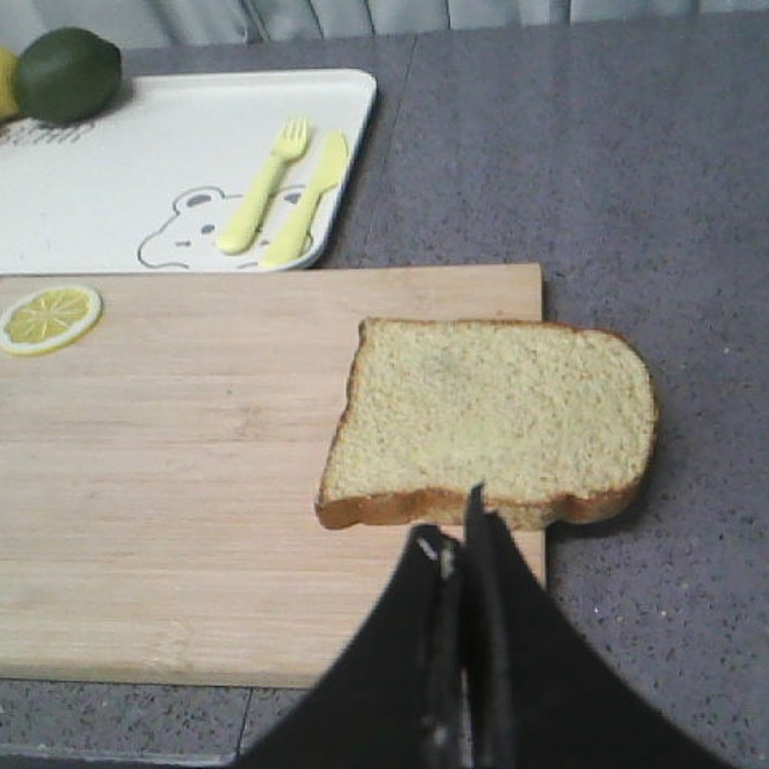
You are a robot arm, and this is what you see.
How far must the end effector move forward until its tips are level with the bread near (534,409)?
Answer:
Roughly 22.4 centimeters.
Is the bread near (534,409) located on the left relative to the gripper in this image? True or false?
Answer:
False.
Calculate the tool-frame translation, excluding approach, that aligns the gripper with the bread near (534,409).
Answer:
Right 3.5 centimeters, down 7.0 centimeters.
